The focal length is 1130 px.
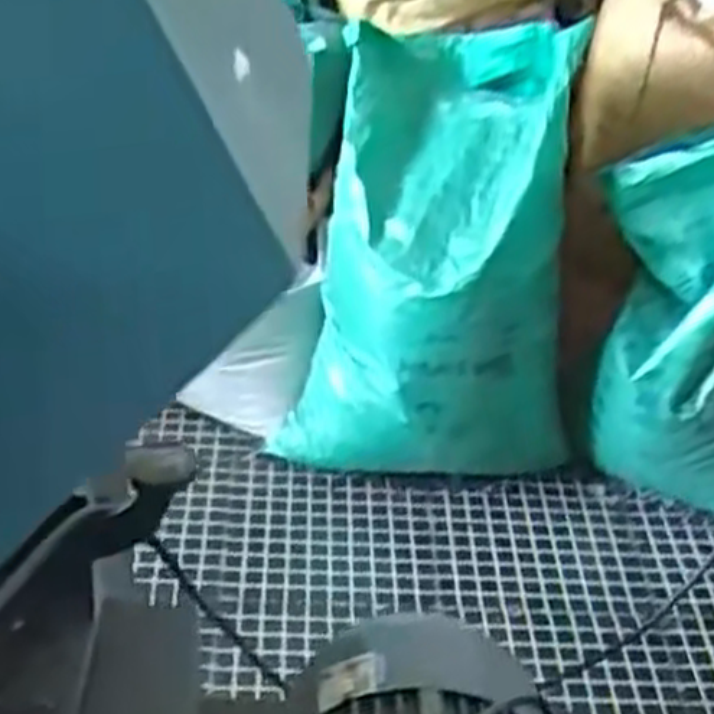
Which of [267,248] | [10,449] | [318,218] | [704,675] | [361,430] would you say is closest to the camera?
[267,248]

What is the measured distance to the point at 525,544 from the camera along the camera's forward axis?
1.641 metres

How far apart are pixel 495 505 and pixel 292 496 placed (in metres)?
0.308

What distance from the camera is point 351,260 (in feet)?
5.330

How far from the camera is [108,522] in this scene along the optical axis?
2.775 feet

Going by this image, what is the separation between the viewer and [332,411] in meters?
1.670

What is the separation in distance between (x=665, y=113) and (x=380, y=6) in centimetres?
45.8

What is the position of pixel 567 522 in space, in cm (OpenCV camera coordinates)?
(31.6, 24.9, 168.3)

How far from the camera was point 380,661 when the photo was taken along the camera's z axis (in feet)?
2.811

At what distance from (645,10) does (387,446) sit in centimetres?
73.9

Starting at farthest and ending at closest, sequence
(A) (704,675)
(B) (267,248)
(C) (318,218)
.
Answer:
(C) (318,218) > (A) (704,675) > (B) (267,248)

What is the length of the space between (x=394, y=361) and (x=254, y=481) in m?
0.303

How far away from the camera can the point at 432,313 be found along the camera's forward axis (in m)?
1.513

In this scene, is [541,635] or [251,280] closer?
[251,280]

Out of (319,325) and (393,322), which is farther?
(319,325)

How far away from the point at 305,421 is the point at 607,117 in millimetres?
679

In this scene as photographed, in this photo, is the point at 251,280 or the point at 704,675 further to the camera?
the point at 704,675

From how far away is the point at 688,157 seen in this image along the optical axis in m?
1.498

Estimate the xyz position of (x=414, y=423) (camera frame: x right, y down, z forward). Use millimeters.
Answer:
(83, 96, 1617)

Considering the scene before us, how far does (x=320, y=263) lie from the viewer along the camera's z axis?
1.748 m

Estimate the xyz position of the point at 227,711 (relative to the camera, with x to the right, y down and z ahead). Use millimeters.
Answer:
(-128, 351, 1090)

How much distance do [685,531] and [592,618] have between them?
23.6cm

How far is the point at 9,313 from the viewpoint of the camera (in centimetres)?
55.5
